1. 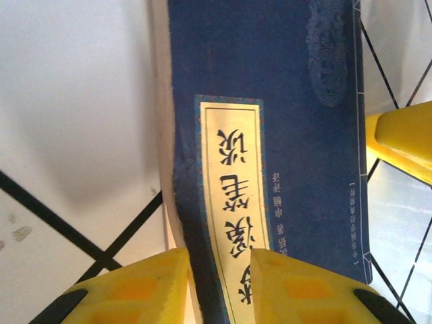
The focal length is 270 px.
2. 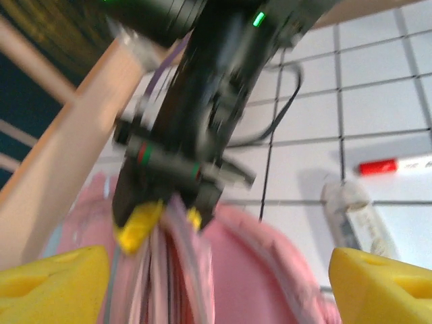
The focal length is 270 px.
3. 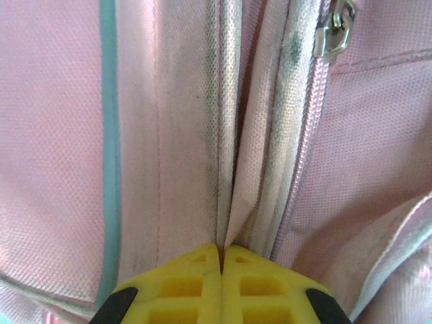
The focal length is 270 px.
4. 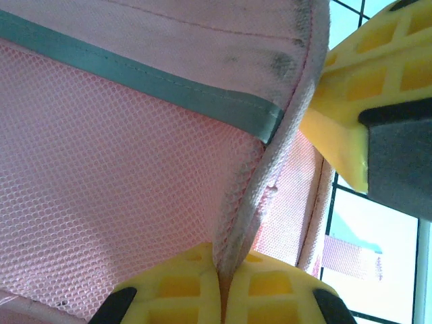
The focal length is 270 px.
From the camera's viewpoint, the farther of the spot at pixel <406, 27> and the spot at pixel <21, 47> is the spot at pixel <21, 47>.
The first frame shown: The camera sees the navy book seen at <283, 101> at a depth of 12.4 cm.
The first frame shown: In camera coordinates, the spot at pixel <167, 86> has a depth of 10.0 cm.
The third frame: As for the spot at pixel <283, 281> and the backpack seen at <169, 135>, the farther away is the backpack seen at <169, 135>.
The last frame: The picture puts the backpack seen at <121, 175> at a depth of 10.1 cm.
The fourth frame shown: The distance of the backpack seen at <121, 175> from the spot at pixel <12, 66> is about 6.0 cm.
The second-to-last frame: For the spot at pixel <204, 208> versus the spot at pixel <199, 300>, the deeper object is the spot at pixel <204, 208>.
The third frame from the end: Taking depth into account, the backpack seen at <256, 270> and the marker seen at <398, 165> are 20.2 cm apart.
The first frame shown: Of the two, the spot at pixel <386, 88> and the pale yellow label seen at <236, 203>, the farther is the spot at pixel <386, 88>.
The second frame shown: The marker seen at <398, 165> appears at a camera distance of 30.5 cm.
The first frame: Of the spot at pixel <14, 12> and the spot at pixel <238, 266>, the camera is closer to the spot at pixel <14, 12>.
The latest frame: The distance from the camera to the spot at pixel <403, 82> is 6.2 cm.
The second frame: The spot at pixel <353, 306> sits 8.1 cm from the camera.
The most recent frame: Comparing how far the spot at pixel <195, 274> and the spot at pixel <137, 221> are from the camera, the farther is the spot at pixel <137, 221>.
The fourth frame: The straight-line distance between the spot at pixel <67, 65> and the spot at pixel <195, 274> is 9.0 cm.
